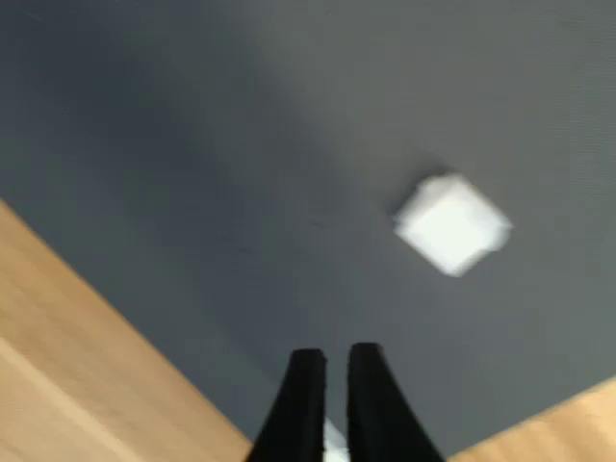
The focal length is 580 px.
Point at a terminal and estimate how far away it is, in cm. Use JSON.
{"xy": [452, 224], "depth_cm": 18.1}
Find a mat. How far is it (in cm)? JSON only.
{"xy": [241, 145], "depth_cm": 17.3}
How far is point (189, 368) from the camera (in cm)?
21.1
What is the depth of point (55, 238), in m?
0.186
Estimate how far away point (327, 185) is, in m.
0.181
